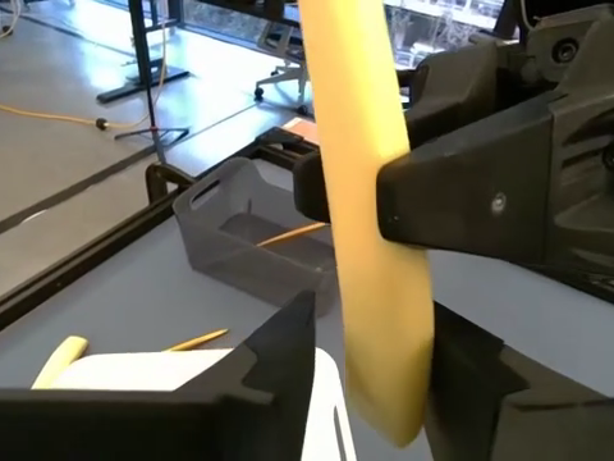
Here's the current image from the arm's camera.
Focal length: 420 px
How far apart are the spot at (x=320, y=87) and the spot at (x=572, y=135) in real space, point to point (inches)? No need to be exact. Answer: Estimated: 2 in.
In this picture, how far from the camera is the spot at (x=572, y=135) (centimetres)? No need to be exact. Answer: Roughly 7 cm from the viewpoint.
